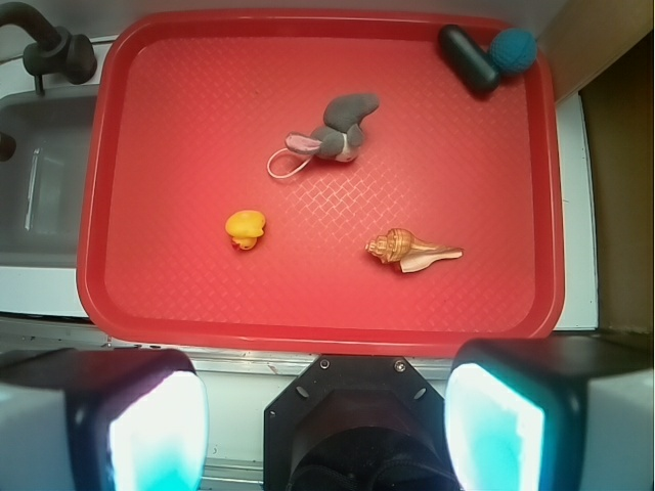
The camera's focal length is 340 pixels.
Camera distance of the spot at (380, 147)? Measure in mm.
Depth: 307 millimeters.
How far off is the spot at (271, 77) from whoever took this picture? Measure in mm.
Maybe 319 millimeters.
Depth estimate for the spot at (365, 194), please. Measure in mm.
Close to 304 millimeters.
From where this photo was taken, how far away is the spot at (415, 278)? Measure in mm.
296 millimeters or so.
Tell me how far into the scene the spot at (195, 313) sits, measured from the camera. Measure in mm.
306 millimeters.
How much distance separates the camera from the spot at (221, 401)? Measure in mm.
313 millimeters from the camera.
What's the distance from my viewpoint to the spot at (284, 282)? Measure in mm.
That's 303 millimeters.
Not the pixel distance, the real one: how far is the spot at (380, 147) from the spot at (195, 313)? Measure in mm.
It comes to 226 millimeters.
